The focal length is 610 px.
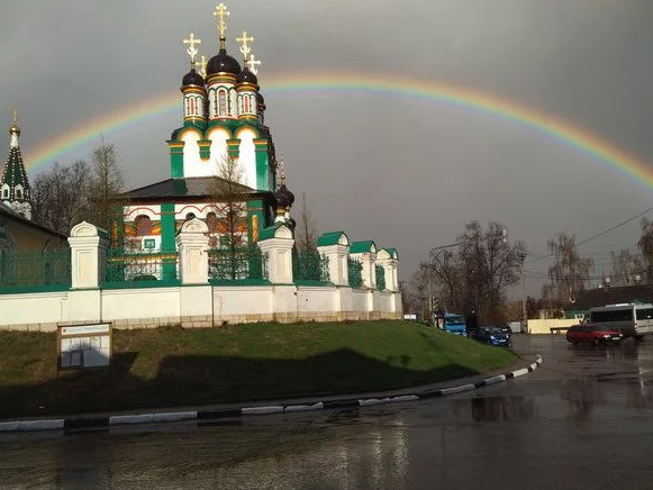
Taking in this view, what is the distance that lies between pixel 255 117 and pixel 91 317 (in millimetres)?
31637

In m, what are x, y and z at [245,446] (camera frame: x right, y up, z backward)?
(-1.17, -2.94, -8.80)

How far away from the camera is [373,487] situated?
20.0 feet

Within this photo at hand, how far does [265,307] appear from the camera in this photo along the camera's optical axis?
19209 mm

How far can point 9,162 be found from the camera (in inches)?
2209

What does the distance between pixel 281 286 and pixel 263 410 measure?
7027 millimetres

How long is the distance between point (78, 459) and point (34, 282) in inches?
432

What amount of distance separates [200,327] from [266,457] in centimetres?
1051

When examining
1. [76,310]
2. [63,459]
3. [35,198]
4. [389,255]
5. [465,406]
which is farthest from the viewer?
[35,198]

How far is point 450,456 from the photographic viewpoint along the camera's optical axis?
7.36 meters

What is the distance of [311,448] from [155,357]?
29.0 feet

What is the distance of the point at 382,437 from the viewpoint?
892 centimetres

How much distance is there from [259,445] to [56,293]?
442 inches

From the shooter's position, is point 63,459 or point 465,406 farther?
point 465,406

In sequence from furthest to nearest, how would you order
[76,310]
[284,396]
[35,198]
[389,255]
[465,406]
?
[35,198], [389,255], [76,310], [284,396], [465,406]

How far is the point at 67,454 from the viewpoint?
911cm

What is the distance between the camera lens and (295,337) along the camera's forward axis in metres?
18.1

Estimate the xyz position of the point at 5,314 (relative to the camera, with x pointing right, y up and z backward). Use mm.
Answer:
(-9155, -1981, -17665)

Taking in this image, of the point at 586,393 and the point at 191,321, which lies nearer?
the point at 586,393

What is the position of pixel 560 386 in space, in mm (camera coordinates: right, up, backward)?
(5939, -3584, -15071)

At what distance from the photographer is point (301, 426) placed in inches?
417

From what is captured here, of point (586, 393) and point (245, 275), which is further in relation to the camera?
point (245, 275)

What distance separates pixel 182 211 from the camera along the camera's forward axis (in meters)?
40.6
